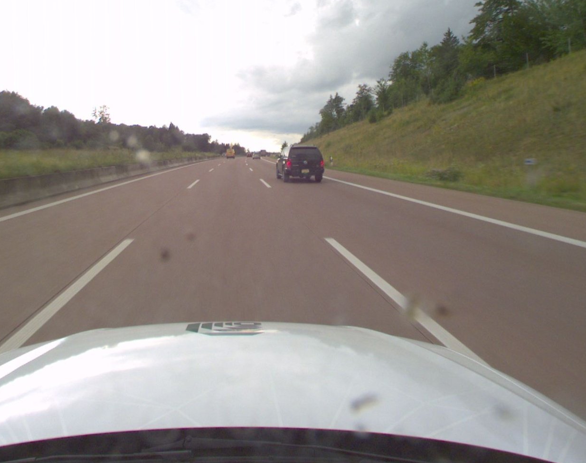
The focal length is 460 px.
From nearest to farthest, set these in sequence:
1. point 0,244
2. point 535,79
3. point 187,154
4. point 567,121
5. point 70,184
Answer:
point 0,244 < point 70,184 < point 567,121 < point 535,79 < point 187,154

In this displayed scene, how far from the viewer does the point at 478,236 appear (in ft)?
28.5

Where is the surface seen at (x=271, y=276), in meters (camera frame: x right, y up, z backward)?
(-0.31, -0.51, -5.76)

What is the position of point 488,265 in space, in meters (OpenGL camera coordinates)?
(2.42, -0.37, -6.60)

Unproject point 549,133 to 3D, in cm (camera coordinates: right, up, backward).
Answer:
(1258, 504, -2505)

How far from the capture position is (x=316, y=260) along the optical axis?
21.7 ft

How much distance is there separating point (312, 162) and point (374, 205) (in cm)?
789

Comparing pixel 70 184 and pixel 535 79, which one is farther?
pixel 535 79

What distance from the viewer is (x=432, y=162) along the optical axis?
3185cm

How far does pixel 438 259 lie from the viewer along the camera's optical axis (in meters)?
6.85

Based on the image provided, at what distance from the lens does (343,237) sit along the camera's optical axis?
8250 millimetres

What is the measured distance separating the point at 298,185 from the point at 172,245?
44.2ft

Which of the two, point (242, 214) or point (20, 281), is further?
point (242, 214)

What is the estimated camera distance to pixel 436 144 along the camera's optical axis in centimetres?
3696

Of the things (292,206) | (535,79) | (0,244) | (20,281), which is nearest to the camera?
(20,281)

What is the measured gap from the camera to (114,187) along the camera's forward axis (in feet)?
63.8

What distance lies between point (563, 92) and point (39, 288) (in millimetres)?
33478

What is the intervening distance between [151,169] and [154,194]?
20.4 meters

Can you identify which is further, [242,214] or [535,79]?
[535,79]

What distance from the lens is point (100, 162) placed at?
22.6 metres

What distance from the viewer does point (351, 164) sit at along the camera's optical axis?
141 feet

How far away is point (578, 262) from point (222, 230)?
5482mm

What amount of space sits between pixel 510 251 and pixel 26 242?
764 cm
